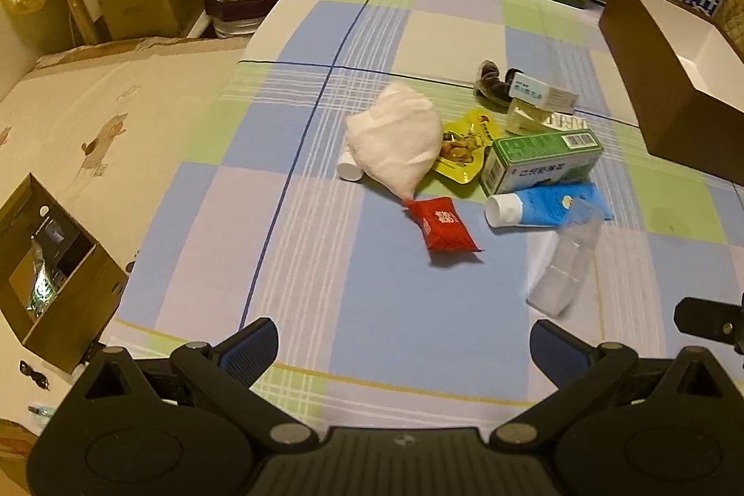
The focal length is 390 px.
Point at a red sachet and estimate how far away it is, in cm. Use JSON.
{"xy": [442, 225], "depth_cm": 29.8}
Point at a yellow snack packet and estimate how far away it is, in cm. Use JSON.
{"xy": [463, 143], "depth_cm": 35.6}
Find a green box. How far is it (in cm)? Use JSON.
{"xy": [542, 159], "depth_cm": 31.2}
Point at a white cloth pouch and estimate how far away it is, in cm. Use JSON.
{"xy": [395, 143], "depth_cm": 31.8}
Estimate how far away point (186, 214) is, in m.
0.310
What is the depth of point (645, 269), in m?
0.328
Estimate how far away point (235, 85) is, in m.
0.405
